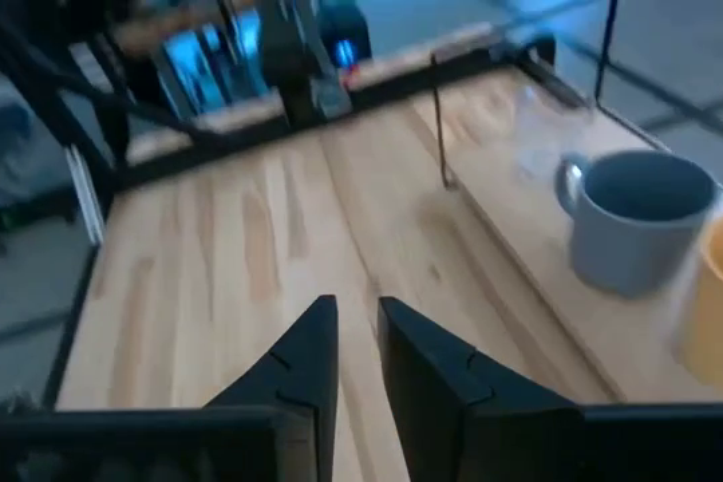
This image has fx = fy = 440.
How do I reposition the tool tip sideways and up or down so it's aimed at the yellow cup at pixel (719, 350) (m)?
right 0.229m / down 0.100m
